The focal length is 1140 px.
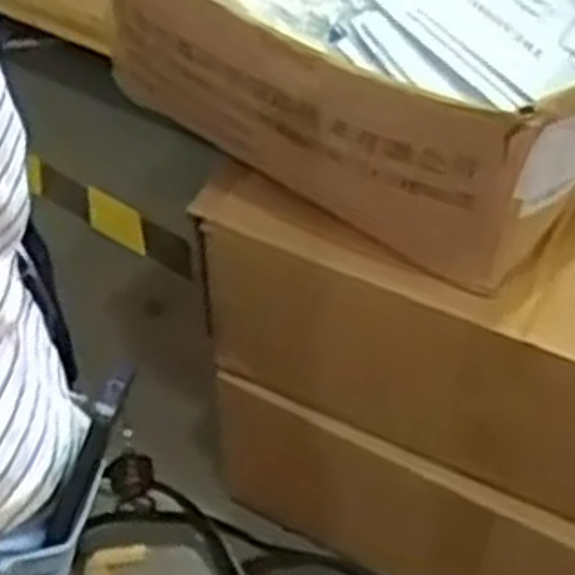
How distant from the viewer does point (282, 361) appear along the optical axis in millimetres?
871

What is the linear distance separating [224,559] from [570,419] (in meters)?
0.36

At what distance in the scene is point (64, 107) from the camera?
157.6cm

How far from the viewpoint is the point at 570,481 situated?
80.1 centimetres

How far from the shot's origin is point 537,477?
81.4cm

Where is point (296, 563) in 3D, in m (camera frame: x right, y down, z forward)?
(0.007, 0.225, 0.958)

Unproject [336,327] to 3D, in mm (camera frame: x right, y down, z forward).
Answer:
(34, 28, 809)

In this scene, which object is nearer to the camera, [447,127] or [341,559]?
[447,127]

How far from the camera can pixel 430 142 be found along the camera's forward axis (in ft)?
2.17

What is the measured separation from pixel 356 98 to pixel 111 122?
94.4 cm

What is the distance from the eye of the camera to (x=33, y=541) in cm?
52.9

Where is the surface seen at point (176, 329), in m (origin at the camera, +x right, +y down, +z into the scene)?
(-0.114, 0.043, 1.182)

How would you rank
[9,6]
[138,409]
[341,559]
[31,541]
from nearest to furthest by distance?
[31,541] < [341,559] < [138,409] < [9,6]

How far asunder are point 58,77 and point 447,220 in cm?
95.4

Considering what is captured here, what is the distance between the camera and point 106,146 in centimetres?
159.7

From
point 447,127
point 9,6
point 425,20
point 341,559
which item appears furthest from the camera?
point 9,6

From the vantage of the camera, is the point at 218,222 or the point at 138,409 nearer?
the point at 218,222

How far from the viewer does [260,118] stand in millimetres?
741

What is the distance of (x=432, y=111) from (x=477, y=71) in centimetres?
11.2

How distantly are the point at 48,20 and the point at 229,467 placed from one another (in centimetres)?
71.2

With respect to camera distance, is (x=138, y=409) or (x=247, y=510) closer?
(x=247, y=510)

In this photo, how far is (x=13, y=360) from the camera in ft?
1.72

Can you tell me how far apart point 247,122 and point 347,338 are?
170 millimetres
